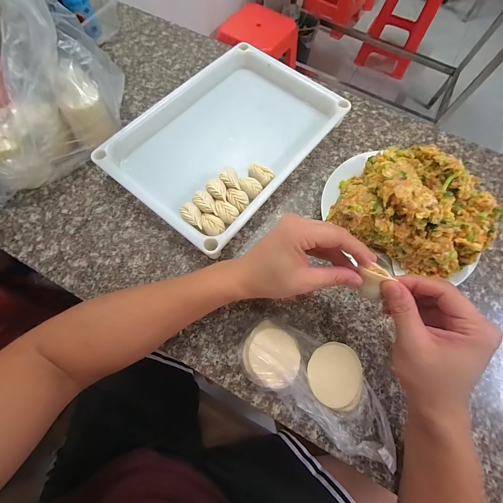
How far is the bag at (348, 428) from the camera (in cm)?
29.1
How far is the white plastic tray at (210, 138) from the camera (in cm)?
40.8
